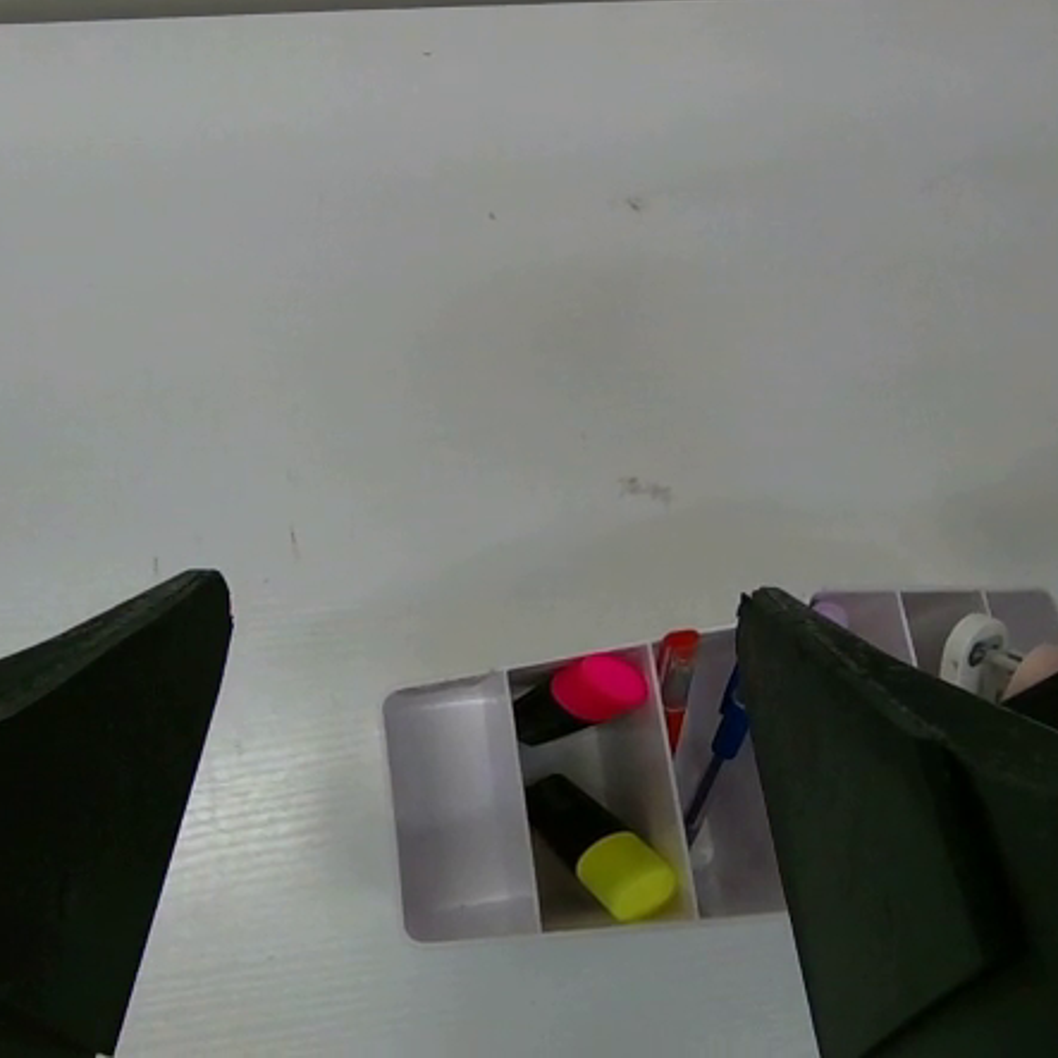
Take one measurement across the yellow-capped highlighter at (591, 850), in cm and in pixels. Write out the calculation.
True span ≈ 2.5 cm
Opposite edges: (573, 870), (620, 822)
Span in pixels = √((620 - 573)² + (870 - 822)²) = 67 px
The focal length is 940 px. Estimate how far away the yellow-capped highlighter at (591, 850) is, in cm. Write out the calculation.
Distance from the camera = focal length · true span / span in pixels = 940 · 2.5 / 67 = 35.1 cm
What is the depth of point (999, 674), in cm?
35.3
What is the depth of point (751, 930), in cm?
41.5
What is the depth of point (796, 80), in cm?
56.6
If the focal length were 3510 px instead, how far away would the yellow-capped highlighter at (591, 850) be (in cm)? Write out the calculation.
Distance from the camera = focal length · true span / span in pixels = 3510 · 2.5 / 67 = 131.0 cm
